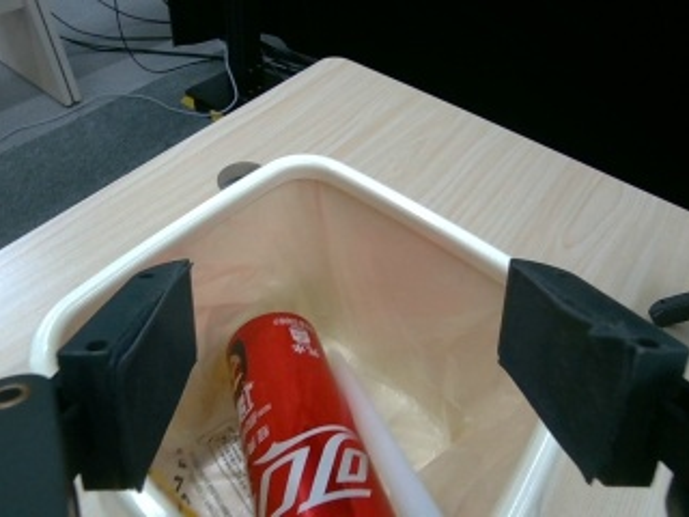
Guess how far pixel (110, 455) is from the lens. about 2.7 inches
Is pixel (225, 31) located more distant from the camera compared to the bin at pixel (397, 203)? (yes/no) yes
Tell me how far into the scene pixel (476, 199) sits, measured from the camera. about 17.4 inches
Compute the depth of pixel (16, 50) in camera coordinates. about 59.1 inches
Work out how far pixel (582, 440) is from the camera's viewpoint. about 3.1 inches
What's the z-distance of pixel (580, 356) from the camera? about 3.1 inches
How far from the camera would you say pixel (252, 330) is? about 10.1 inches
